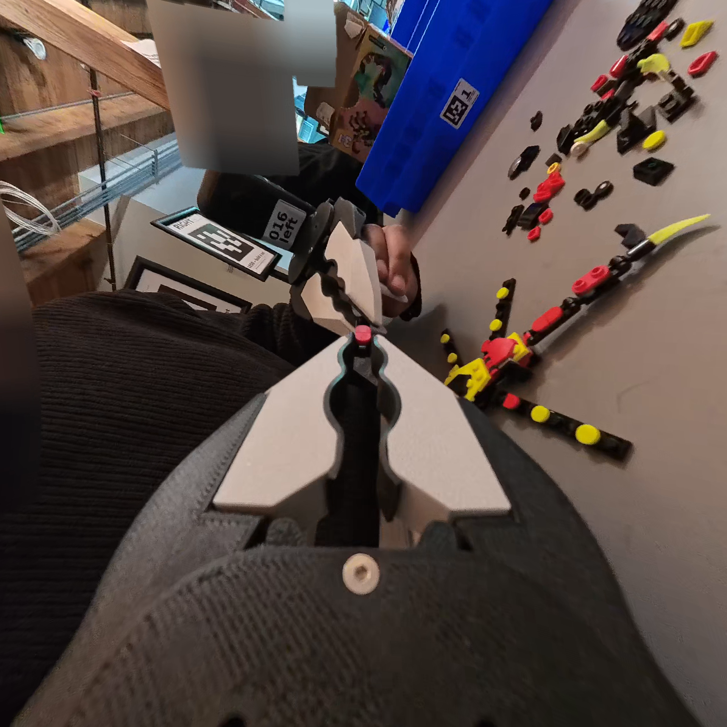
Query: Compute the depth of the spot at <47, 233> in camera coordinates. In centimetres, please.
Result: 274.7 cm
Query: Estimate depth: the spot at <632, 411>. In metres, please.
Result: 0.119 m
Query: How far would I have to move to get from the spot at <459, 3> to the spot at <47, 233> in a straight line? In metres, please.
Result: 3.905 m
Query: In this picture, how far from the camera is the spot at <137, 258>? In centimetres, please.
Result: 81.2 cm
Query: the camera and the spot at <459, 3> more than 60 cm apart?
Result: No
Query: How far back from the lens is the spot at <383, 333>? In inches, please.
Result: 7.0 in
